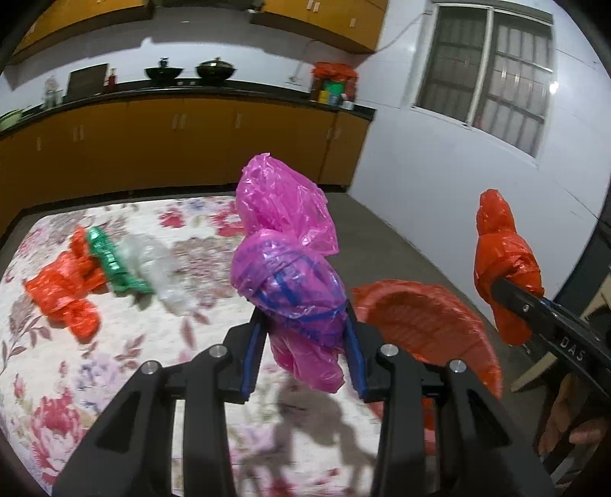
distance from camera to the surface at (364, 314) (feet)	1.0
depth reading for the surface at (274, 90) (feet)	5.8
d_depth(the surface at (315, 99), the surface at (179, 138)) (feet)	2.0
distance between the surface at (315, 99) and the surface at (364, 314) (feet)	7.1
camera-to-surface at (428, 100) distance (feet)	4.8
